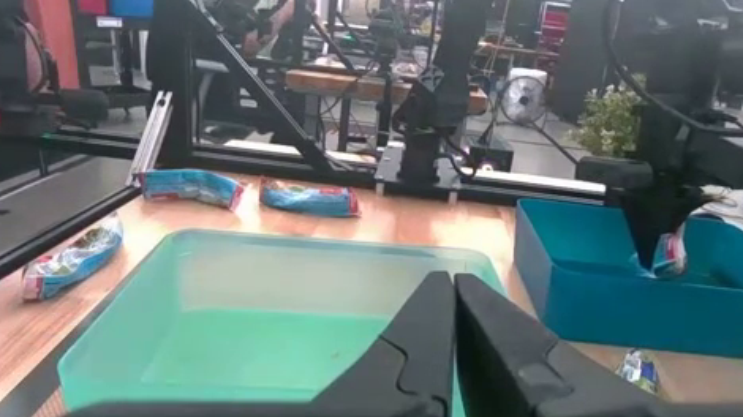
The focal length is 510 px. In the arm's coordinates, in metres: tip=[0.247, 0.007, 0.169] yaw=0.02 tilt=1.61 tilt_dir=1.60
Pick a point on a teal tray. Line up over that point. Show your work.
Teal tray: pixel (245, 313)
Spot straight below the gripper: below the picture
Error right in the picture ≈ -0.128 m
Error up in the picture ≈ 0.283 m
Picture right, in the arm's axes = (cos(yaw), sin(yaw)) = (cos(0.02), sin(0.02)) = (1.000, 0.020)
Picture up, in the arm's axes = (-sin(yaw), cos(yaw)) = (-0.020, 1.000)
Move = error right · picture right + error up · picture up = -0.128 · (1.000, 0.020) + 0.283 · (-0.020, 1.000) = (-0.134, 0.280) m
New position = tip + move = (0.247, 0.007) + (-0.134, 0.280) = (0.113, 0.287) m
Length of the move = √((-0.134)² + 0.280²) = 0.310 m
Lined up to begin with (within 0.02 m)? 0.310 ≥ 0.02, so no
